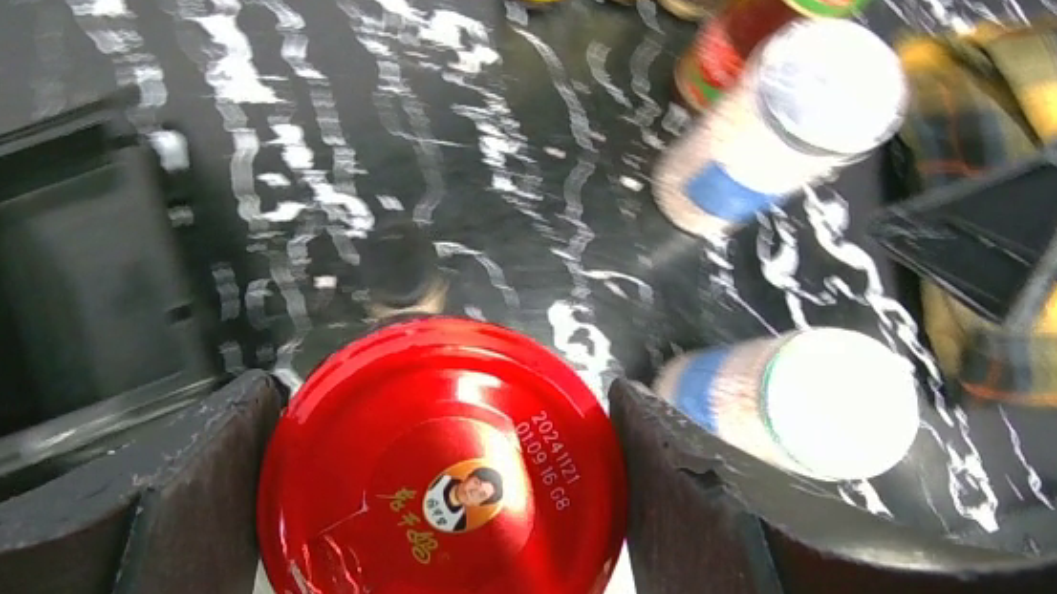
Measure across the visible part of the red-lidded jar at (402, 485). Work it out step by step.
Real size: about 6.1 cm
Endpoints: (279, 424), (604, 586)
Apparent size = sqrt((604 - 279)^2 + (586 - 424)^2) = 363 px
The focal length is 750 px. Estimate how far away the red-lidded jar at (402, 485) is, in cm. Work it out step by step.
Depth = focal length * real size / apparent size = 750 * 6.1 / 363 = 12.6 cm
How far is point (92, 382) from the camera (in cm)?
41.2
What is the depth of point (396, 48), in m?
0.45
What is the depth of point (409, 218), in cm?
43.5
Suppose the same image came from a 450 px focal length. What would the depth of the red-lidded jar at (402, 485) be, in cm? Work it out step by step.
Depth = focal length * real size / apparent size = 450 * 6.1 / 363 = 7.6 cm
